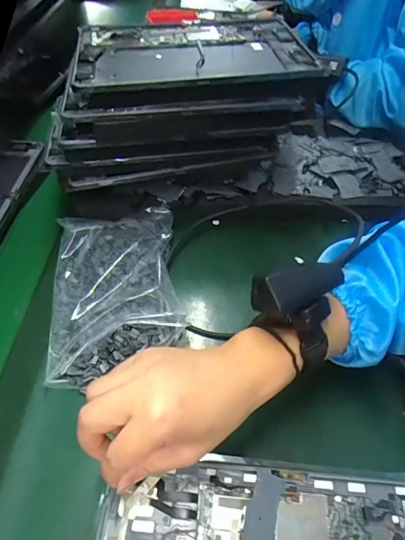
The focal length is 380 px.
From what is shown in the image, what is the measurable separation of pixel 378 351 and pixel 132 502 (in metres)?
0.224

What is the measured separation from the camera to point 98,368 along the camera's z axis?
1.197ft

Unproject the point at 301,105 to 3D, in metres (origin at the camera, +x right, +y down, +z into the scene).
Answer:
(0.104, -0.173, 0.399)

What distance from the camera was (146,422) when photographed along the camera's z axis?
0.224m

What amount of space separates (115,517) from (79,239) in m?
0.307

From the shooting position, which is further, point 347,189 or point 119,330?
point 347,189

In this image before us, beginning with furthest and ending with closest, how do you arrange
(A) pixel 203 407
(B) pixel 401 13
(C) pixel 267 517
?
(B) pixel 401 13
(C) pixel 267 517
(A) pixel 203 407

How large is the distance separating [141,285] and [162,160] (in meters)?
0.144

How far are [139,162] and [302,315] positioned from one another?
0.263 m

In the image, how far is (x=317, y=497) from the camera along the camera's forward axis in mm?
285

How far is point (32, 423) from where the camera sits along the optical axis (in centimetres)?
33.8

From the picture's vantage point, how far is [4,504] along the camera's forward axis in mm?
298

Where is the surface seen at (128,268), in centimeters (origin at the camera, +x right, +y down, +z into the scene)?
(-8.5, -0.1, 43.4)

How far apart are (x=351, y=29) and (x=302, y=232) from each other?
39.6 centimetres

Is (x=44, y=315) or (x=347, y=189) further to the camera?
(x=347, y=189)

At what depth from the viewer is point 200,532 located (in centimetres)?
26.9

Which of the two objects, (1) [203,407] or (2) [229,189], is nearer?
(1) [203,407]

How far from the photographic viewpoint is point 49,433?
331mm

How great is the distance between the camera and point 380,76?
1.810 ft

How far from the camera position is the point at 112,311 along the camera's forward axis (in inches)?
15.78

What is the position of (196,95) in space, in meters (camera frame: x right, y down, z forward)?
(-0.006, -0.172, 0.372)

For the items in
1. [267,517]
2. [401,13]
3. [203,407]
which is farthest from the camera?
[401,13]

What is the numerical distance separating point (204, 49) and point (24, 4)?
835 millimetres
